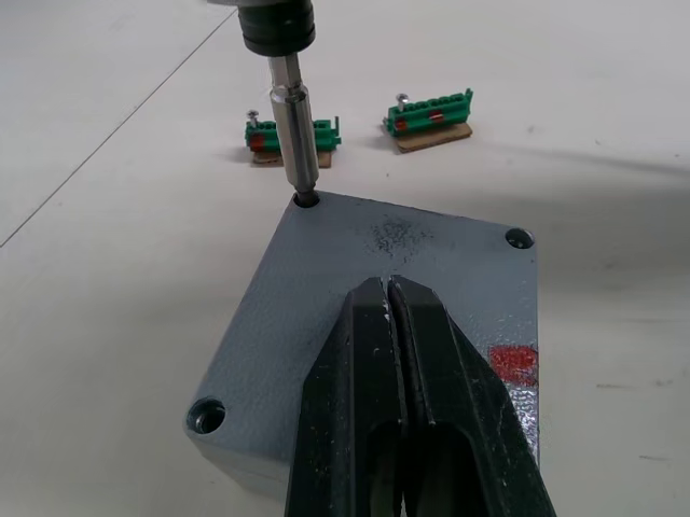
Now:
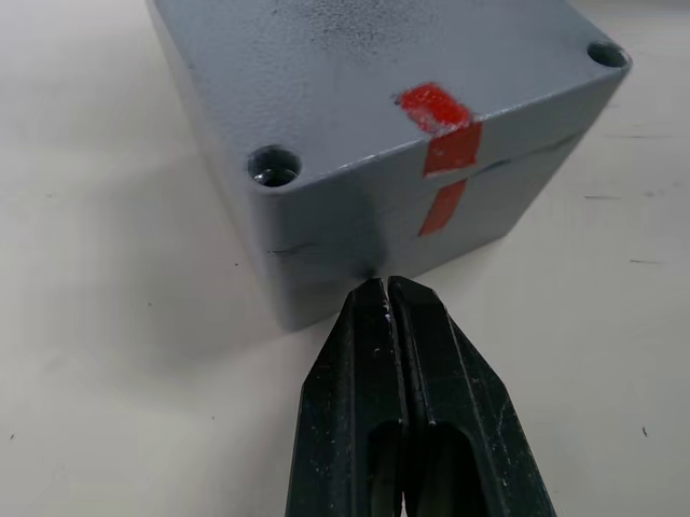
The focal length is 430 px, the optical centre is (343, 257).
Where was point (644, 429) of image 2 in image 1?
out of view
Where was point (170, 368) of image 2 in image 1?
out of view
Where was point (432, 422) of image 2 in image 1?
on the gripper
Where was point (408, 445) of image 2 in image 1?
on the gripper
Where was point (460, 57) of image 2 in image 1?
hidden
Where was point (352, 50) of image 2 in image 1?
hidden
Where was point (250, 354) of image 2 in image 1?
out of view
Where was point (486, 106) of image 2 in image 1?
hidden
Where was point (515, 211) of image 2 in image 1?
hidden
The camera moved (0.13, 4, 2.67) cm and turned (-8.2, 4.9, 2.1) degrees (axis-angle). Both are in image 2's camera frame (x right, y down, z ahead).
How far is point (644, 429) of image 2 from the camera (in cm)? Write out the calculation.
In image 1: out of view, so can't triangulate
Estimated depth ≈ 9.7 cm
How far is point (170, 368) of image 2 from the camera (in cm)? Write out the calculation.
In image 1: out of view, so can't triangulate
Estimated depth ≈ 10.0 cm
